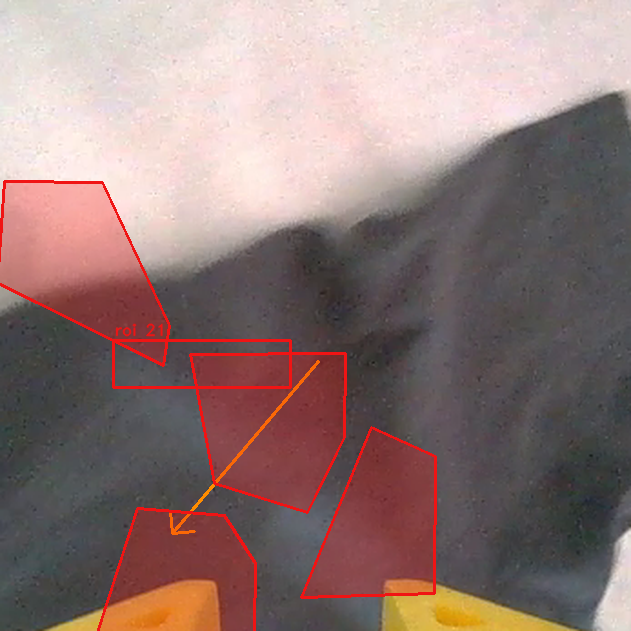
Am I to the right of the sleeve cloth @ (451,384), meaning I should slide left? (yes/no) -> no
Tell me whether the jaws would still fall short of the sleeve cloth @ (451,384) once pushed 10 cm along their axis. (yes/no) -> yes
